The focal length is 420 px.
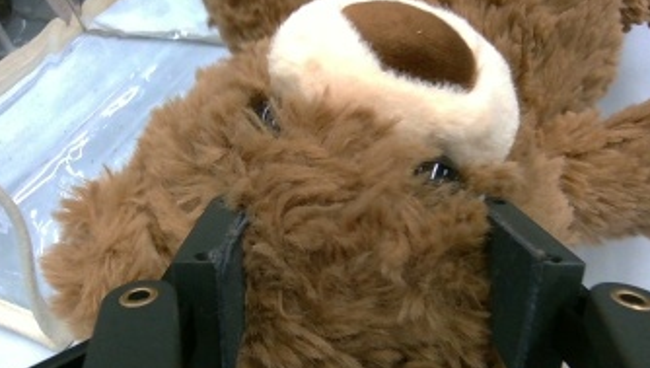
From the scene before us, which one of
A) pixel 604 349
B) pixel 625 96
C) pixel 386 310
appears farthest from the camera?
pixel 625 96

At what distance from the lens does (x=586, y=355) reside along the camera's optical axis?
0.214 ft

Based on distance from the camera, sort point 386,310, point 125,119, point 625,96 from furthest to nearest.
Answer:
point 125,119 → point 625,96 → point 386,310

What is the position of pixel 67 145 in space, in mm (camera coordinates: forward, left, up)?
(287, 178, 27)

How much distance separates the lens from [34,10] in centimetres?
34.1

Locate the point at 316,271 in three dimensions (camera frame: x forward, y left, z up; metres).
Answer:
(0.081, 0.002, -0.017)

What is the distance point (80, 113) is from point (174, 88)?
2.79 inches

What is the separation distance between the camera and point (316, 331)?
79 mm

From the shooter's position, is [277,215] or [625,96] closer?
[277,215]

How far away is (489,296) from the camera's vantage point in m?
0.084

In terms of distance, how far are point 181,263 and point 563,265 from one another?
0.062 metres

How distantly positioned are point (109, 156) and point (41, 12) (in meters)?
0.169

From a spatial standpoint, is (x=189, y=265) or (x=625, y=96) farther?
(x=625, y=96)

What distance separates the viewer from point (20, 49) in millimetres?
354

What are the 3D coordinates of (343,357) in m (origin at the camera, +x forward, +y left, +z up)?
(0.079, -0.003, -0.032)

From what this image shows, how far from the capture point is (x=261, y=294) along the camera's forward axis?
8.1 centimetres

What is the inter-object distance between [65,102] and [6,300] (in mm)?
165

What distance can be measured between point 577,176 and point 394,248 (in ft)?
0.278

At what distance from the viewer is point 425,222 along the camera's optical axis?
84 millimetres

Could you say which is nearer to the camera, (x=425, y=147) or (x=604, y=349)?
(x=604, y=349)

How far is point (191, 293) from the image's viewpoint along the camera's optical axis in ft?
0.226

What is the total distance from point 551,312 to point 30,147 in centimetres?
33.2

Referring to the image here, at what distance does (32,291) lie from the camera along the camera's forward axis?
180mm
